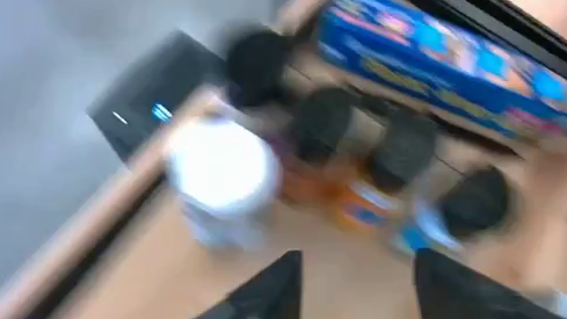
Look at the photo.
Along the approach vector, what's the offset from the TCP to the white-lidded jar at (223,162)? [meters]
Roughly 0.078 meters.
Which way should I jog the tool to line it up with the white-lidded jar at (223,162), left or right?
Left, no doubt.
